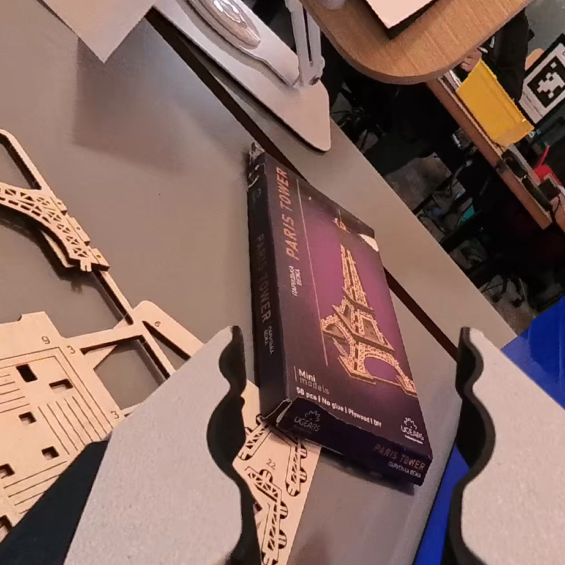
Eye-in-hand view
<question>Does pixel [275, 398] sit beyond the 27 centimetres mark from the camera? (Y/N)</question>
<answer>N</answer>
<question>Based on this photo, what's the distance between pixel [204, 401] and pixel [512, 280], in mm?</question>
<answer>3668 millimetres</answer>
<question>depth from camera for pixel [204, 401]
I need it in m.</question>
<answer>0.101 metres</answer>
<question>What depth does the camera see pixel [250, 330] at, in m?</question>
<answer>0.223 metres</answer>
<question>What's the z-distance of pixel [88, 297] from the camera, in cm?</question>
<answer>18.0 centimetres</answer>
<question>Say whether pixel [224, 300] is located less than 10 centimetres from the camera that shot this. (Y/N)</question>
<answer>N</answer>
